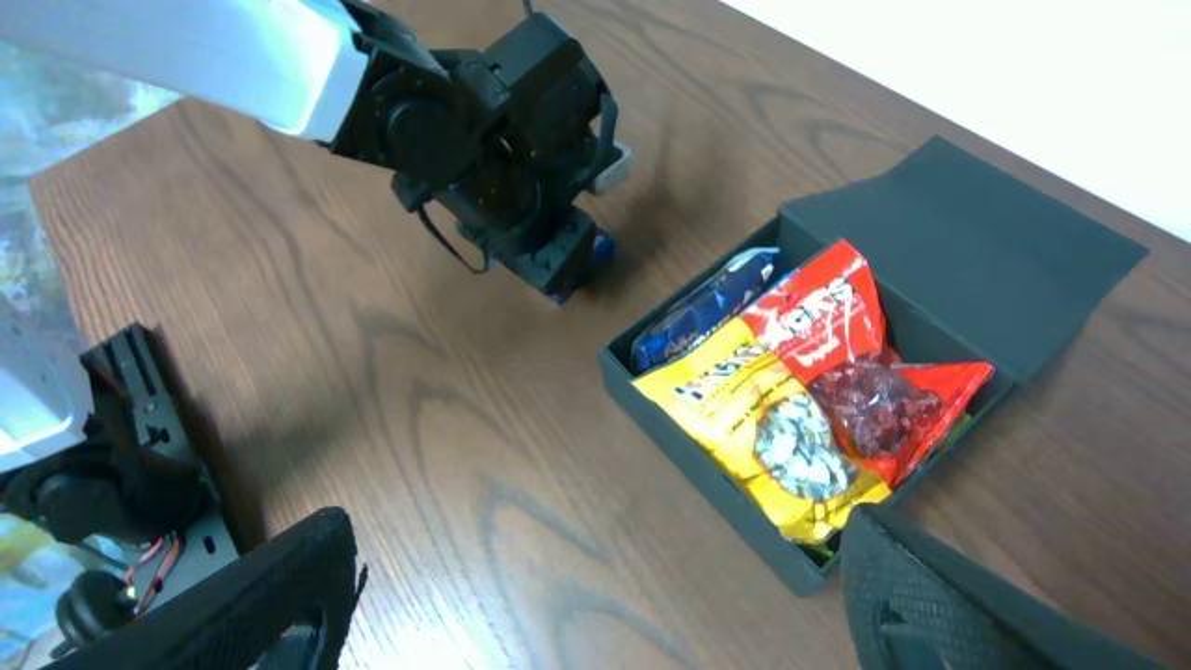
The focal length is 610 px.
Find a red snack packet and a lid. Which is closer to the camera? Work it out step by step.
Red snack packet: pixel (896, 402), depth ≈ 39.3 cm
Lid: pixel (1002, 261), depth ≈ 50.6 cm
Comparison: 39.3 < 50.6
Closer: red snack packet
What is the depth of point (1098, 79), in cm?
49.1
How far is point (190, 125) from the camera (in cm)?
75.1
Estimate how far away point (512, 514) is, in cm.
45.0
